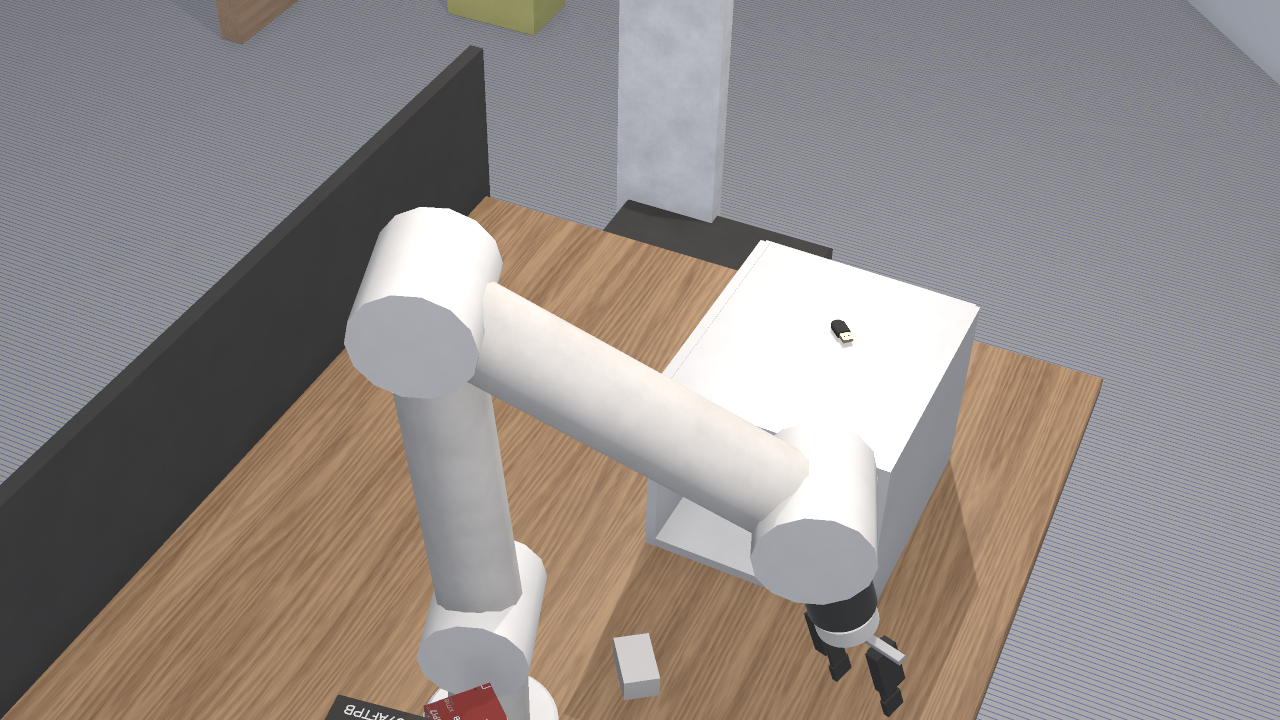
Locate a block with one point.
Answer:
[636, 666]

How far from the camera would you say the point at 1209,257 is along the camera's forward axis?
386.5 cm

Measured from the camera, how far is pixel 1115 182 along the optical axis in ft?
13.413

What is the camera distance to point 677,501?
1920mm

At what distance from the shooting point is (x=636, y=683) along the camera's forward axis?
1713 mm

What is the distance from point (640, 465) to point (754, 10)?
3.537 m

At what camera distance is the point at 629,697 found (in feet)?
5.664

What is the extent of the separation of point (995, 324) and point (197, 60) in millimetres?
2238

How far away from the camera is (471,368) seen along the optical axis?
1.276 m

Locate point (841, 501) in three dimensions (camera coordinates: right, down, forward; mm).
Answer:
(164, 115, 1348)

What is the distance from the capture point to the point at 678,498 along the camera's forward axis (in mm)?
1920

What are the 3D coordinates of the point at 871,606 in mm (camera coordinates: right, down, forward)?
(205, 218, 1462)

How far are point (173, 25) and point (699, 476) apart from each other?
3.639 metres

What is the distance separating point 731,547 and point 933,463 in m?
0.252

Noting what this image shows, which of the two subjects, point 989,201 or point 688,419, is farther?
point 989,201

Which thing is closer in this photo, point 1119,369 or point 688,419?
point 688,419

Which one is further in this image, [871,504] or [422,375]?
[871,504]

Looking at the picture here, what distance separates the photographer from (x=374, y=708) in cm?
135.9
